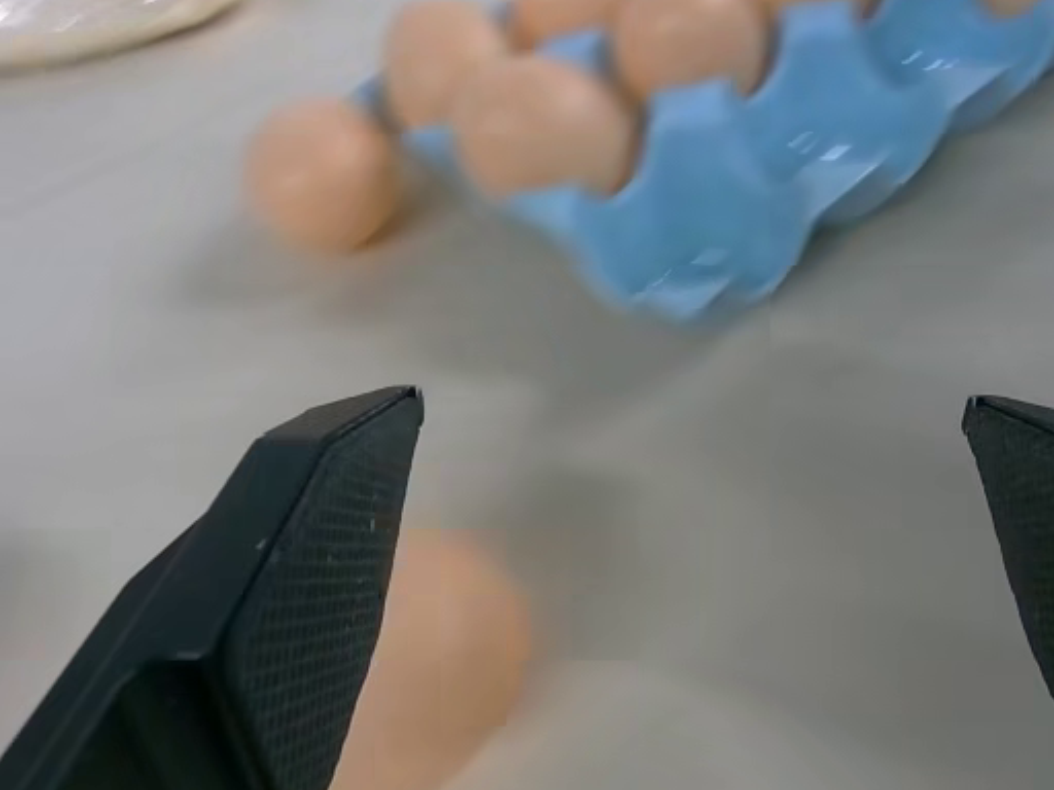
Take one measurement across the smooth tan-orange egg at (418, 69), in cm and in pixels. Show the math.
True size ≈ 3.3 cm
Opposite edges: (387, 104), (476, 7)
Size in the image = √((476 - 387)² + (104 - 7)²) = 132 px
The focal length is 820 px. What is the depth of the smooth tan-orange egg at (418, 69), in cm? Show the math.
Distance from the camera = focal length · true size / size in the image = 820 · 3.3 / 132 = 20.5 cm
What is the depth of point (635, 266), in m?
0.178
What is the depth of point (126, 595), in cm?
6.1
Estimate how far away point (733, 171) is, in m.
0.177
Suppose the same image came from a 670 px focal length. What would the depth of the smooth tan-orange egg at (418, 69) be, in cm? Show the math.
Distance from the camera = focal length · true size / size in the image = 670 · 3.3 / 132 = 16.8 cm
